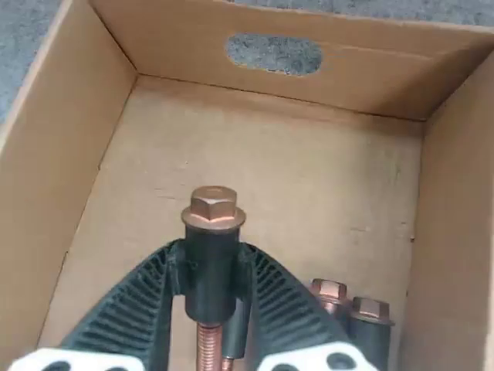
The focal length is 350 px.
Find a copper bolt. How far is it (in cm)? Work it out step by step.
Location: (214, 207)
Endpoints: (190, 203), (245, 215)
Size in the image = sqrt((245 - 190)^2 + (215 - 203)^2) = 56 px
True size: about 1.9 cm
Depth = focal length * true size / size in the image = 350 * 1.9 / 56 = 11.9 cm
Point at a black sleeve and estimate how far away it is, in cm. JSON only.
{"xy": [209, 282], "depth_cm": 11.8}
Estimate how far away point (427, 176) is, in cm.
18.7
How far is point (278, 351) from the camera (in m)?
0.079
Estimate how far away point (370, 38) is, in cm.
16.1
